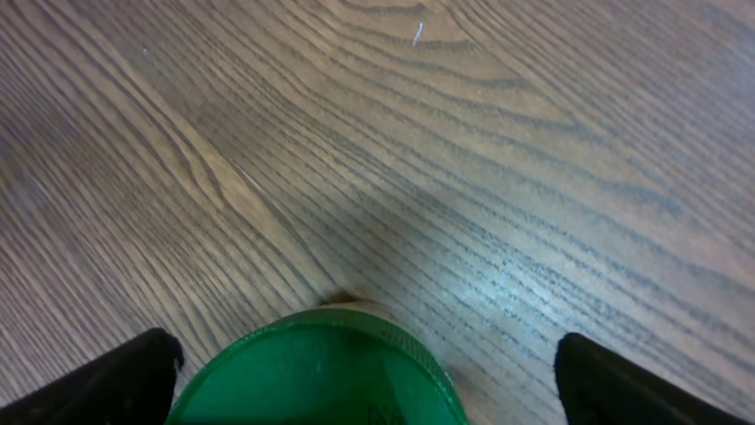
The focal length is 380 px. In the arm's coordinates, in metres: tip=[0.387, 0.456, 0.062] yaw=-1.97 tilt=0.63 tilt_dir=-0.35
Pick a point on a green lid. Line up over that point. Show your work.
Green lid: at (332, 366)
Where the gripper would land: (373, 351)
Offset right in the image ≈ -0.008 m
Offset up in the image ≈ 0.000 m
Image right, in the arm's axes = (cos(yaw), sin(yaw)) = (cos(-1.97), sin(-1.97)) = (-0.389, -0.921)
Image up, in the arm's axes = (-sin(yaw), cos(yaw)) = (0.921, -0.389)
Move = offset right × image right + offset up × image up = -0.008 × (-0.389, -0.921) + 0.000 × (0.921, -0.389) = (0.003, 0.007) m
Target = tip + move = (0.387, 0.456) + (0.003, 0.007) = (0.390, 0.463) m
Distance to move = √(0.003² + 0.007²) = 0.008 m
Lined up to begin with (within 0.02 m)? 0.008 < 0.02, so yes
